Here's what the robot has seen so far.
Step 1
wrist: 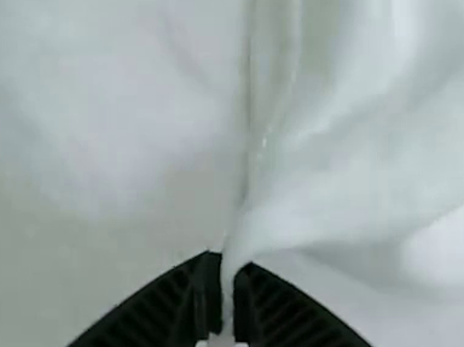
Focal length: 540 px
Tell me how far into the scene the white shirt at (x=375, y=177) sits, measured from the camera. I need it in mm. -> 133
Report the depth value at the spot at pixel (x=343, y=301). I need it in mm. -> 143
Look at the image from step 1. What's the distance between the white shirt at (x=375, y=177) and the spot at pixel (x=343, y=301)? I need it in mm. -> 35
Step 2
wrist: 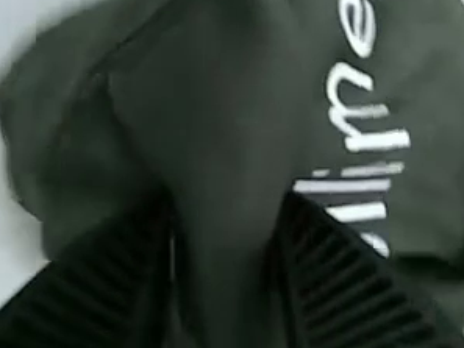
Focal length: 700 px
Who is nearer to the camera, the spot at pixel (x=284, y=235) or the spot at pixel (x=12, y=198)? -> spot at pixel (x=284, y=235)
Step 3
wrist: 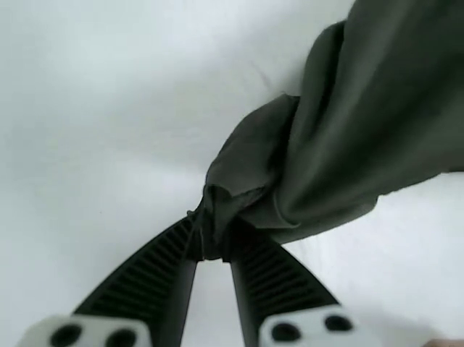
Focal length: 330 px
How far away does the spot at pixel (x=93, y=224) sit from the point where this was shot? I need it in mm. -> 269
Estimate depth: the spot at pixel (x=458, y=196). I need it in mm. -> 216
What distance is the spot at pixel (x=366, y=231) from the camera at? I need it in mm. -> 233
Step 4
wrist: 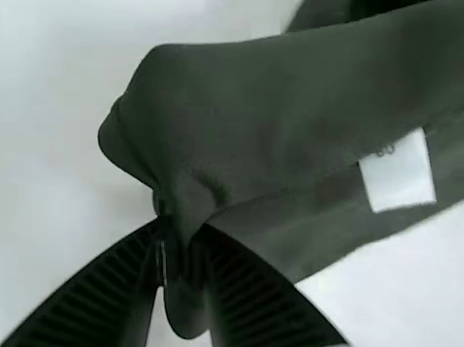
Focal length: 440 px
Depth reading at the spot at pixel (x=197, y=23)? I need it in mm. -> 239
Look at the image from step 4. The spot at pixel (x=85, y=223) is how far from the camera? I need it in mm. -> 276
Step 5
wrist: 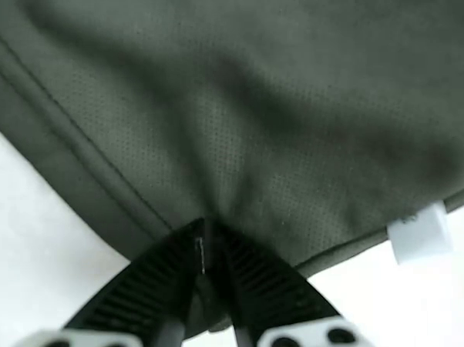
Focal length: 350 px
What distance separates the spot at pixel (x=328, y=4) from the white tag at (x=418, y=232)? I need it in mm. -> 77
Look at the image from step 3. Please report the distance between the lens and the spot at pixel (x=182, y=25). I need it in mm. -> 219
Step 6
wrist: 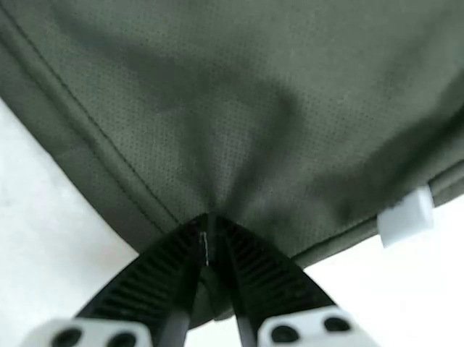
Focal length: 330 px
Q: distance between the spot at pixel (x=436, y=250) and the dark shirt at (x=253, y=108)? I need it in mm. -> 86
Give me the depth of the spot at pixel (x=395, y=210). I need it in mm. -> 118
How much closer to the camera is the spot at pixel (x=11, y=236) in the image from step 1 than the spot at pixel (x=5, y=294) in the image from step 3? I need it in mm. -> 141
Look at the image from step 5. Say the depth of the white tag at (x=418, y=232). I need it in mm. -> 114
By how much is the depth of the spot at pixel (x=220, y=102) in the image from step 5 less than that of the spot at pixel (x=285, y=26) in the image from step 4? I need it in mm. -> 122
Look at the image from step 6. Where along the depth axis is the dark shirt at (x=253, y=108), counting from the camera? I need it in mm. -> 115
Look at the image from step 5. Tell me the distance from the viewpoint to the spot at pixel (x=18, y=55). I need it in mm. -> 110
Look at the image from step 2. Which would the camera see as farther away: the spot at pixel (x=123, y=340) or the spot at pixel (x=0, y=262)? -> spot at pixel (x=0, y=262)
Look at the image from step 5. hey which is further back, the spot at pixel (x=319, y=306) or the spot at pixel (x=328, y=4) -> spot at pixel (x=328, y=4)
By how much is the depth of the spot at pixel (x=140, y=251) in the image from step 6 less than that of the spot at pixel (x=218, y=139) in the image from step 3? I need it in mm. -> 103
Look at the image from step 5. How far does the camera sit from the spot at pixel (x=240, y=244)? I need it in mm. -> 106
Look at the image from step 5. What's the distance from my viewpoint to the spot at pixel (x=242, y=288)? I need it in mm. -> 88
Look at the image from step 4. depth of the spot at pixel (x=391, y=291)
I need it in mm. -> 258
